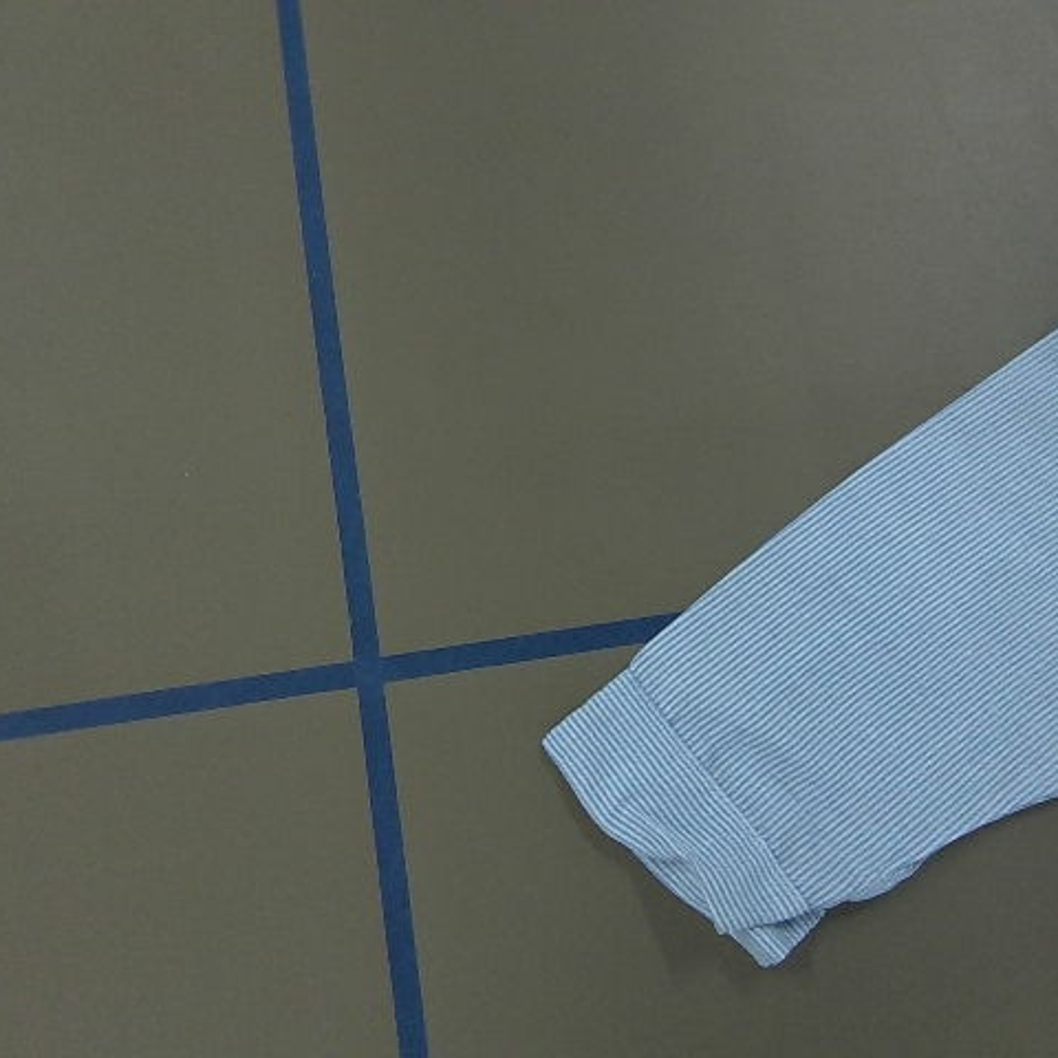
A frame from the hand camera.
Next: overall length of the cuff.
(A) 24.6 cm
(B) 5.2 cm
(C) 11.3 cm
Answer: C
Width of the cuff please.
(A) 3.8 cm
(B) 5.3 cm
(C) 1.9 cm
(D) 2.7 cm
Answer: A
